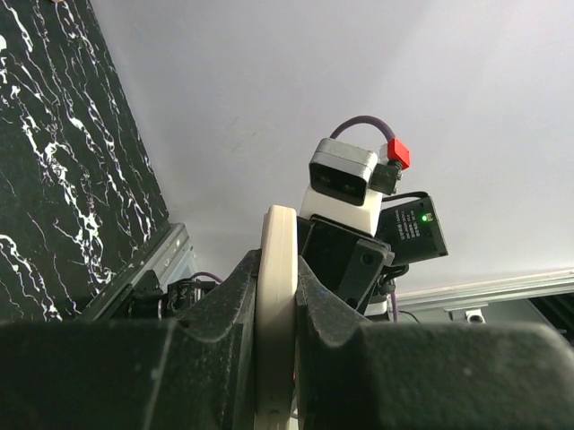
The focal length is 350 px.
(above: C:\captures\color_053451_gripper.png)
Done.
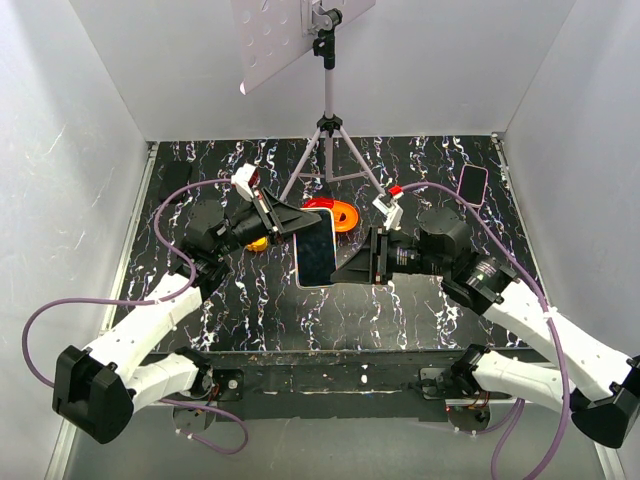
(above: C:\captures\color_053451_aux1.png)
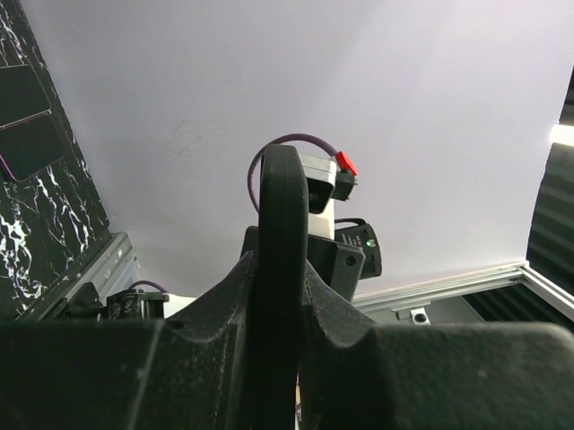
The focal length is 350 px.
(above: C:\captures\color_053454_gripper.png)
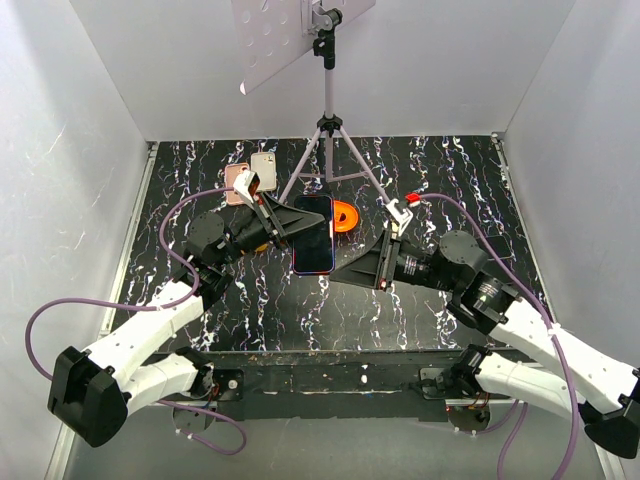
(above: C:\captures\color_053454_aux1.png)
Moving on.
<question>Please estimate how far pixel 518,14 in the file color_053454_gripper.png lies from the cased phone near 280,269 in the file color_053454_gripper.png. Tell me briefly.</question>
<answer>782 millimeters</answer>
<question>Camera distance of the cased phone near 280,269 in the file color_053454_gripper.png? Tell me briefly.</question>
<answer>Roughly 92 millimeters.</answer>
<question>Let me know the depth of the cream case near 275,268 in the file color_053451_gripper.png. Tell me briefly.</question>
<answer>I'd say 113 millimeters.</answer>
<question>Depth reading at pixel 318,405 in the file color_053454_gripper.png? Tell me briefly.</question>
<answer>About 64 millimeters.</answer>
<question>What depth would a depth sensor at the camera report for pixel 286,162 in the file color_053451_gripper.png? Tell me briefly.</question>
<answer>734 millimeters or so.</answer>
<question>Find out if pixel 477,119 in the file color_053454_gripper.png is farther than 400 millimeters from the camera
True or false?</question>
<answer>True</answer>
